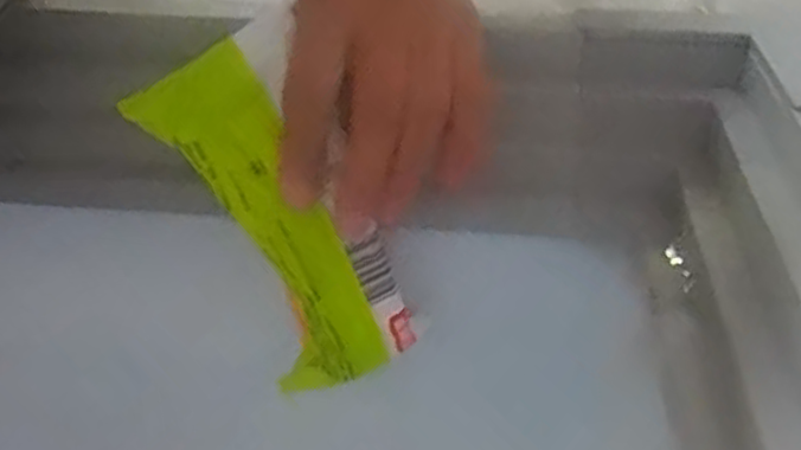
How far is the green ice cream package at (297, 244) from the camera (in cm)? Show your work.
Opposite edges: (175, 70), (353, 378)
Real size ≈ 14.2 cm
Size in the image = √((353 − 175)² + (378 − 70)²) = 356 px
Focal length ≈ 860 px
Distance from the camera = focal length × real size / size in the image = 860 × 14.2 / 356 = 34.3 cm
